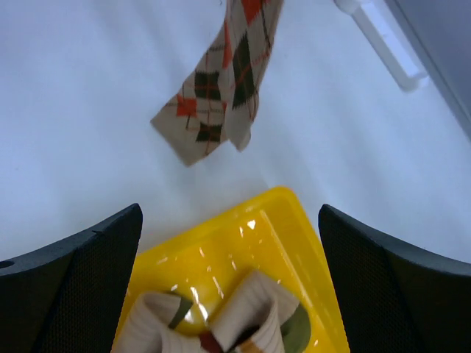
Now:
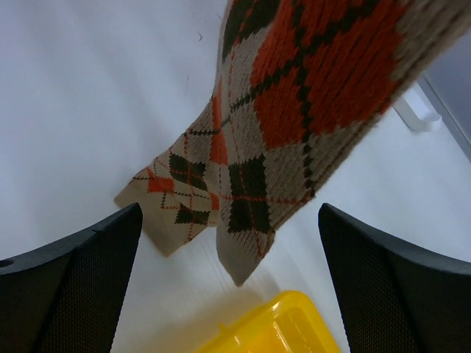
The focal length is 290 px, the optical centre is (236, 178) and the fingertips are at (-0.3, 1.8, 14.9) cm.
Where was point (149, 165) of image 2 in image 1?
[178, 92]
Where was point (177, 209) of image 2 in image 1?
[198, 131]
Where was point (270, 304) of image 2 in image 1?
[261, 195]
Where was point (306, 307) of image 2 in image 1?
[290, 197]
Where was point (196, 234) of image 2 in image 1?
[212, 150]
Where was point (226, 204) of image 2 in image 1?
[231, 92]
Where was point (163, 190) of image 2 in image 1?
[188, 113]
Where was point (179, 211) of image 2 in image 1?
[199, 132]
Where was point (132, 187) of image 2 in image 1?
[165, 112]
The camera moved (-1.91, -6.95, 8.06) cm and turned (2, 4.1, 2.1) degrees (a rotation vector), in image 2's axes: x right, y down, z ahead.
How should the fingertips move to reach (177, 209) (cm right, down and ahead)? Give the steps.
Same point in image 1: (198, 131)
Lens distortion: small
Corrected for the turn = (198, 131) rotated by (-2, -4.1, -2.1) degrees = (175, 143)
Disparity in y = 143 - 209 = -66 px
Pixels from centre = 143 - 178 = -35 px
Depth = (focal length × move down - pixels from centre × move ahead) / disparity = (290 × (-6.95) - (-35) × 8.06) / (-66) = (-2015.5 - (-282.1)) / (-66) = -1733.4 / (-66) = 26.3 cm
Right of the camera = (x - centre x) × depth / focal length = (177 - 236) × 26.3 / 290 = -5.4 cm
Down from the camera = (y - centre y) × depth / focal length = (209 - 178) × 26.3 / 290 = 2.8 cm
Offset = (right, down, depth) - fingertips = (-5.4, 2.8, 26.3) - (-0.3, 1.8, 14.9) = (-5.1, 1.0, 11.4) cm
If I closed now, would that point be between the fingertips? no
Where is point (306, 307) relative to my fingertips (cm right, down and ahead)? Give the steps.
Same point in image 1: (290, 197)
Lens distortion: small
Corrected for the turn = (290, 197) rotated by (-2, -4.1, -2.1) degrees = (270, 205)
Disparity in y = 205 - 307 = -102 px
Pixels from centre = 205 - 178 = 27 px
Depth = (focal length × move down - pixels from centre × move ahead) / disparity = (290 × (-6.95) - 27 × 8.06) / (-102) = (-2015.5 - 217.62) / (-102) = -2233.12 / (-102) = 21.9 cm
Right of the camera = (x - centre x) × depth / focal length = (306 - 236) × 21.9 / 290 = 5.3 cm
Down from the camera = (y - centre y) × depth / focal length = (307 - 178) × 21.9 / 290 = 9.7 cm
Offset = (right, down, depth) - fingertips = (5.3, 9.7, 21.9) - (-0.3, 1.8, 14.9) = (5.6, 7.9, 7.0) cm
If I closed now, would that point be between the fingertips? no
